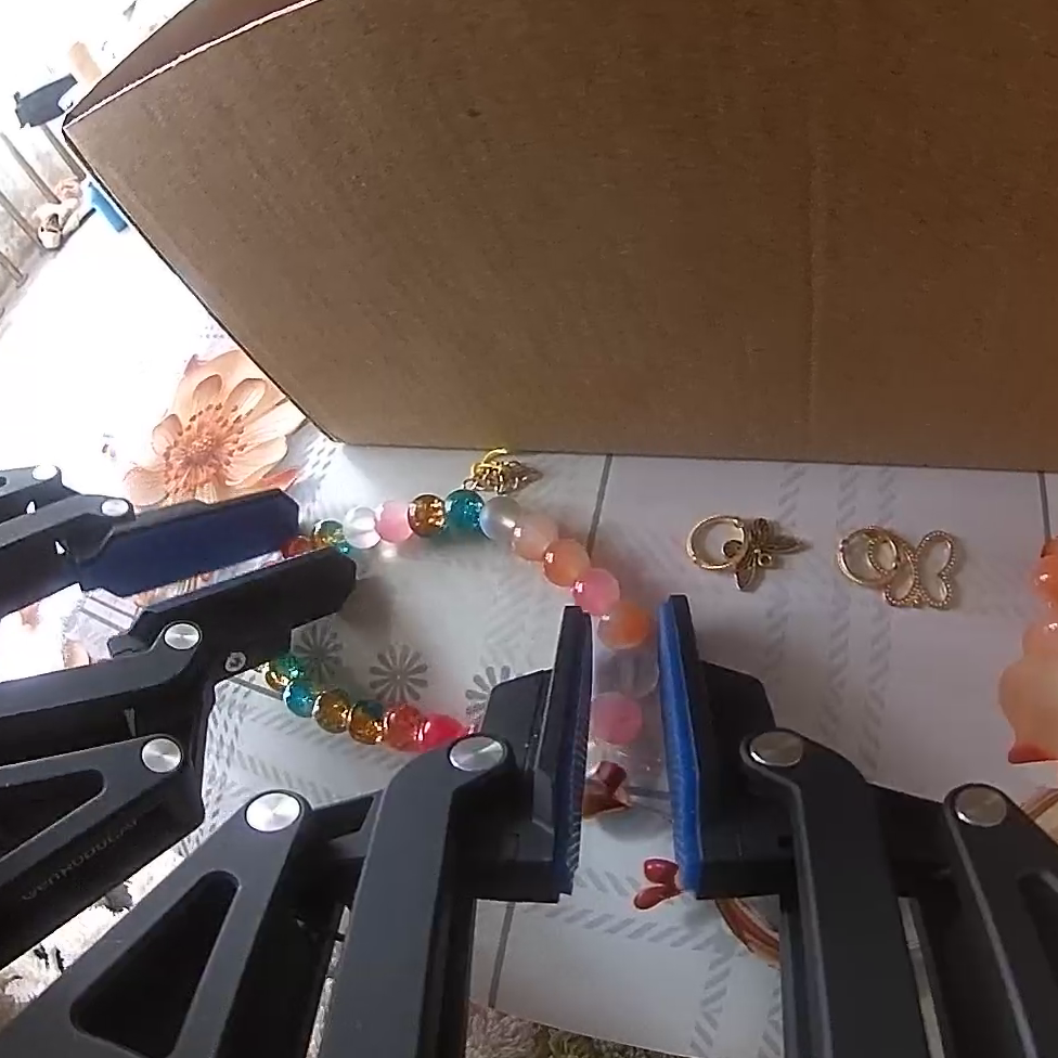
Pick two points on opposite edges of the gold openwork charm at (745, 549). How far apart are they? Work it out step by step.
Real size ≈ 1.9 cm
Opposite edges: (697, 524), (777, 566)
Size in the image = √((777 - 697)² + (566 - 524)²) = 90 px
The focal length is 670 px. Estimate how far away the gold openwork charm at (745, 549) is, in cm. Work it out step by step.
Depth = focal length · real size / size in the image = 670 · 1.9 / 90 = 14.1 cm
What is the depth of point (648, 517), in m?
0.145
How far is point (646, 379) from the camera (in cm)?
12.6
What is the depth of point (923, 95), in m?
0.061
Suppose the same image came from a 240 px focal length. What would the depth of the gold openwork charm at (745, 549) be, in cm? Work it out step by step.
Depth = focal length · real size / size in the image = 240 · 1.9 / 90 = 5.1 cm
